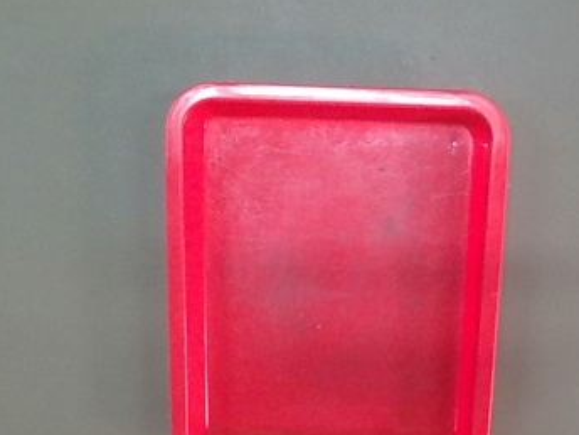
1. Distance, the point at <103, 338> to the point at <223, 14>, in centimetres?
Around 28.6 centimetres.
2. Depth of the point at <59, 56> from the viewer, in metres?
Approximately 0.551 metres.
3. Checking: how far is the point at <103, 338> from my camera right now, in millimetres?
About 573 millimetres from the camera.
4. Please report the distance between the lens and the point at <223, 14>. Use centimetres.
Roughly 53.3 centimetres.
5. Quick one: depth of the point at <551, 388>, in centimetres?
53.2 centimetres.
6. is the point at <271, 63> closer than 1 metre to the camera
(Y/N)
Y.
